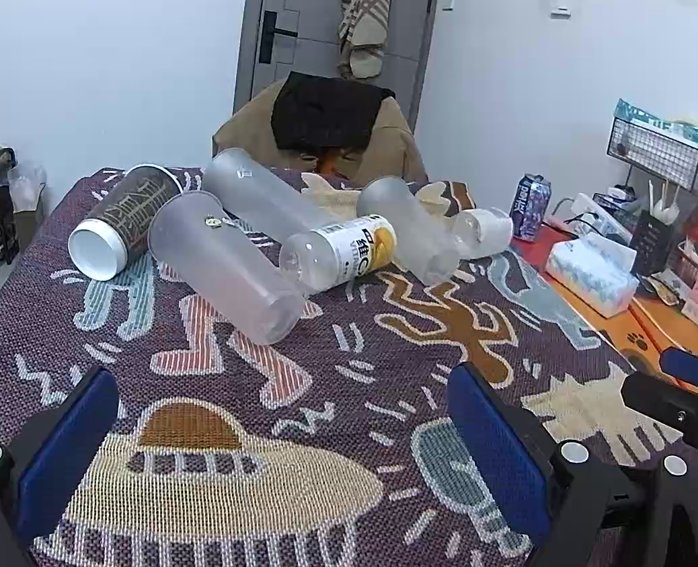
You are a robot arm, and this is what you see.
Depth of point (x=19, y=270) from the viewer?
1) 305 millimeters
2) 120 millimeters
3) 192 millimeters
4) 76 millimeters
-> 1
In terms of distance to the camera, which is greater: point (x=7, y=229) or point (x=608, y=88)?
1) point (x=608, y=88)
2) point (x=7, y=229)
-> 2
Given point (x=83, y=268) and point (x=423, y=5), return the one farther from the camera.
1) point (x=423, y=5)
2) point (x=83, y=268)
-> 1
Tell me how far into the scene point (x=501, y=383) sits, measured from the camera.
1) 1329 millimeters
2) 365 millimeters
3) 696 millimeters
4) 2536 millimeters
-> 2
